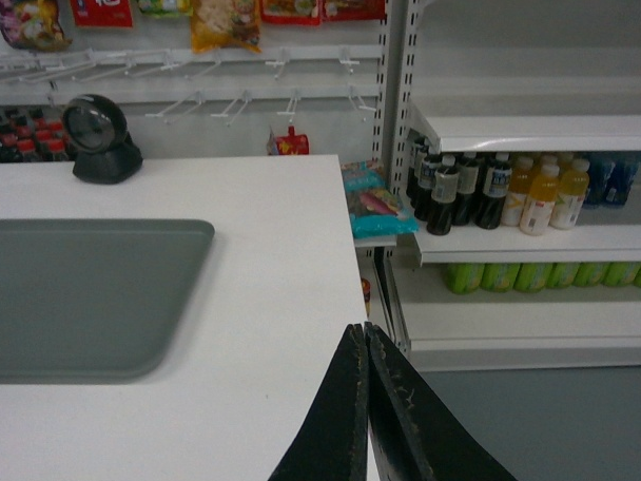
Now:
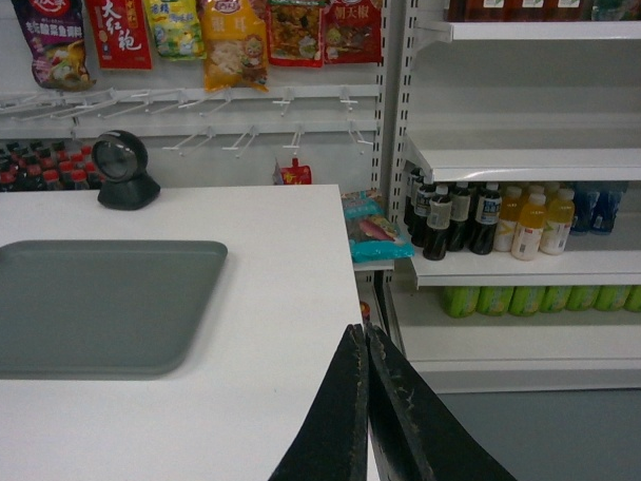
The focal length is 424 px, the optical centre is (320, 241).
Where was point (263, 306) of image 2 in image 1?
[254, 295]
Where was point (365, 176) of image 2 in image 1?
[366, 146]
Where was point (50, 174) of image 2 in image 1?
[24, 144]
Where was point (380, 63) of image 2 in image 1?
[383, 21]
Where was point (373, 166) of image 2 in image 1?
[375, 134]
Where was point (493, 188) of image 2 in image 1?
[503, 158]
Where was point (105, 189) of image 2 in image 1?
[81, 161]
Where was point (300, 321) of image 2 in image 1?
[296, 312]
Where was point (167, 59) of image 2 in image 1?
[149, 16]
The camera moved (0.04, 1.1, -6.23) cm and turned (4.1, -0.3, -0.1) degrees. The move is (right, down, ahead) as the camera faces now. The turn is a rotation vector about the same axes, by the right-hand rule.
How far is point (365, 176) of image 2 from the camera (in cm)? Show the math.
Same point in image 1: (366, 146)
Lens distortion: small
With the camera's turn undone = (366, 146) rotated by (-4.1, 0.3, 0.1) degrees = (368, 177)
Shift in x = 368 - 365 = 3 px, too small to triangulate
Estimated depth ~ 131.2 cm
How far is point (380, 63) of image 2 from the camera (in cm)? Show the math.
Same point in image 1: (383, 21)
Lens distortion: small
With the camera's turn undone = (383, 21) rotated by (-4.1, 0.3, 0.1) degrees = (383, 58)
Shift in y = 58 - 63 = -5 px, too small to triangulate
Estimated depth ~ 115.0 cm
